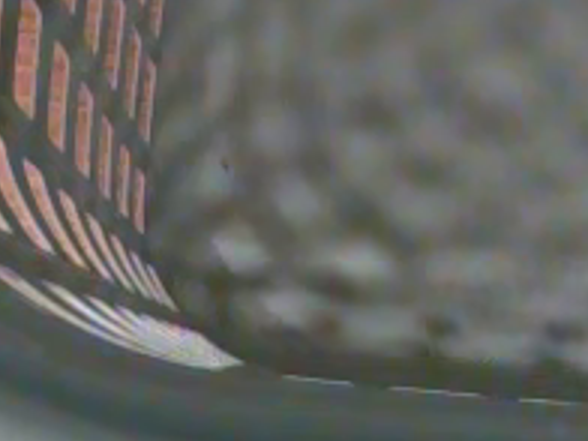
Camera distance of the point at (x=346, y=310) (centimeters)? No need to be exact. 31 centimeters
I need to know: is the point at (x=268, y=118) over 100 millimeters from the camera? yes
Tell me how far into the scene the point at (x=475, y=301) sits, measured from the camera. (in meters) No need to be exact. 0.31 meters
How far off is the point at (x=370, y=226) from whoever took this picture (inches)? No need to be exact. 12 inches
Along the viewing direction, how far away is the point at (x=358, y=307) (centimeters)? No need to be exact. 31 centimeters
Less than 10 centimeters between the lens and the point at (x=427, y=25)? no
